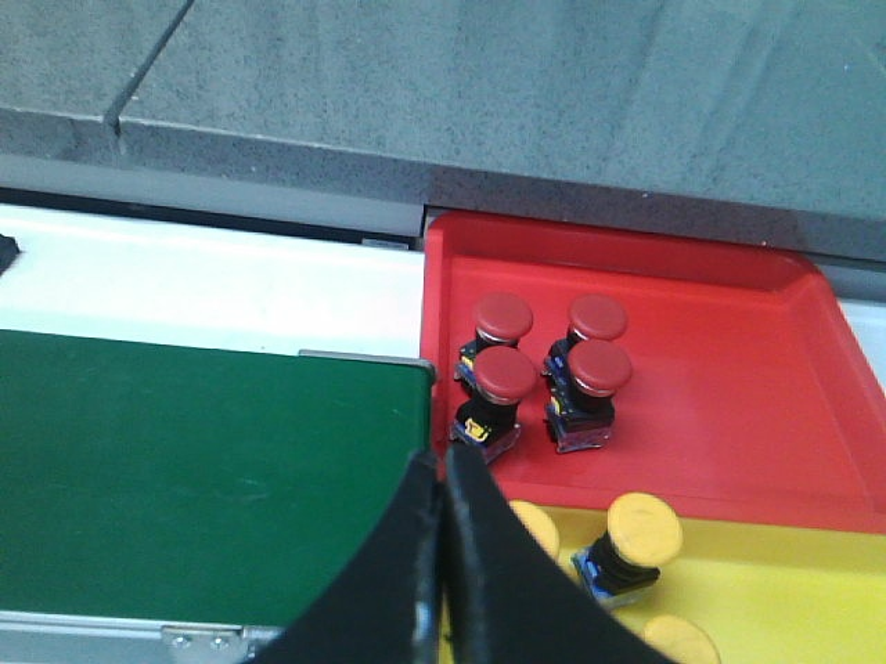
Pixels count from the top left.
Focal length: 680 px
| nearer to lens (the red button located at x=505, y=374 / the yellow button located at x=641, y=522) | the yellow button |
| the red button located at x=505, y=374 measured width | 0.036 metres |
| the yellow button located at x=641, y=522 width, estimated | 0.037 metres |
